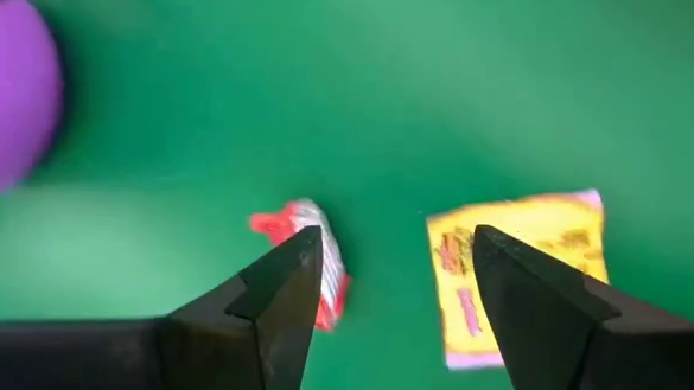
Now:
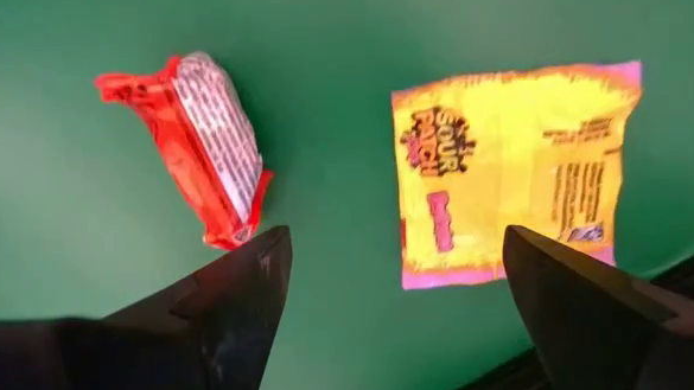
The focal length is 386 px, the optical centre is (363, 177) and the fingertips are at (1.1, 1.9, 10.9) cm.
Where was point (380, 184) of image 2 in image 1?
[423, 284]
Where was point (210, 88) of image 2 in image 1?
[311, 220]
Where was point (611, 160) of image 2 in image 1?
[592, 262]
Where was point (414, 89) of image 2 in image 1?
[441, 214]
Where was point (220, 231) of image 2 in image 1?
[316, 316]
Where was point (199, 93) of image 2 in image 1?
[305, 223]
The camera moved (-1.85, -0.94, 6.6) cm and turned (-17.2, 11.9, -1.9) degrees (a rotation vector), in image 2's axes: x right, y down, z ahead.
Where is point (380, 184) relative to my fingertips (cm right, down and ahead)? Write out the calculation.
Same point in image 1: (423, 284)
Lens distortion: small
Corrected for the turn = (423, 284) rotated by (17.2, -11.9, 1.9) degrees = (340, 165)
Shift in x = 340 - 380 = -40 px
Pixels from centre = 340 - 363 = -23 px
Depth = (focal length × move right - pixels from centre × move ahead) / shift = (386 × (-1.85) - (-23) × 6.6) / (-40) = (-714.1 - (-151.8)) / (-40) = -562.3 / (-40) = 14.1 cm
Right of the camera = (x - centre x) × depth / focal length = (380 - 363) × 14.1 / 386 = 0.6 cm
Down from the camera = (y - centre y) × depth / focal length = (184 - 177) × 14.1 / 386 = 0.3 cm
Offset = (right, down, depth) - fingertips = (0.6, 0.3, 14.1) - (1.1, 1.9, 10.9) = (-0.5, -1.6, 3.2) cm
Would closing now pinch that exact spot? no
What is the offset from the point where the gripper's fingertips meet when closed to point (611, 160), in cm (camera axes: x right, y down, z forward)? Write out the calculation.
Same point in image 1: (592, 262)
Lens distortion: small
Corrected for the turn = (592, 262) rotated by (17.2, -11.9, 1.9) degrees = (490, 148)
Shift in x = 490 - 611 = -121 px
Pixels from centre = 490 - 363 = 127 px
Depth = (focal length × move right - pixels from centre × move ahead) / shift = (386 × (-1.85) - 127 × 6.6) / (-121) = (-714.1 - 838.2) / (-121) = -1552.3 / (-121) = 12.8 cm
Right of the camera = (x - centre x) × depth / focal length = (611 - 363) × 12.8 / 386 = 8.2 cm
Down from the camera = (y - centre y) × depth / focal length = (160 - 177) × 12.8 / 386 = -0.6 cm
Offset = (right, down, depth) - fingertips = (8.2, -0.6, 12.8) - (1.1, 1.9, 10.9) = (7.1, -2.5, 1.9) cm
Would closing now pinch that exact spot? no
